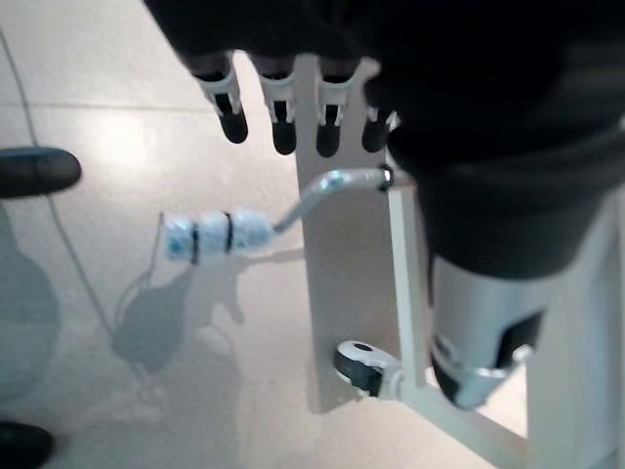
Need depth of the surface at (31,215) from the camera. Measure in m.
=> ~0.435m
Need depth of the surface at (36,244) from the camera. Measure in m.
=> ~0.437m
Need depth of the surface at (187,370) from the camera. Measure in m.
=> ~0.536m
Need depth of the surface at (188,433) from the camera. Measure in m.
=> ~0.541m
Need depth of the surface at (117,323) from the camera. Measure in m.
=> ~0.485m
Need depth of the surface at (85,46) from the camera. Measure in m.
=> ~0.462m
